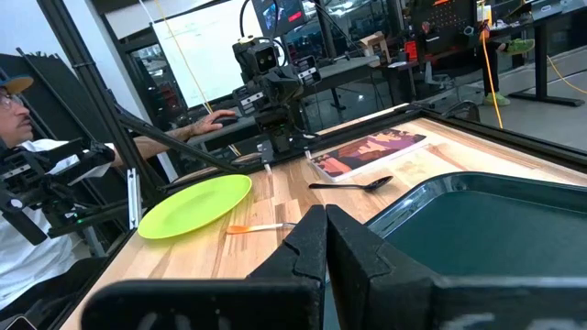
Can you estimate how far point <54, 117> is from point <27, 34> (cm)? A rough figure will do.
90 cm

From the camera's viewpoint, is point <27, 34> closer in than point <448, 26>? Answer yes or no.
no

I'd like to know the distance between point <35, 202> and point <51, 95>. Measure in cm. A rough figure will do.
278 cm

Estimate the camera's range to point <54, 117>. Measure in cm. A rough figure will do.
275 cm

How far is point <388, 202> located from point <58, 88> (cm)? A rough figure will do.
354 cm

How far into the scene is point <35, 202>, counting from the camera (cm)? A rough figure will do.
72 cm

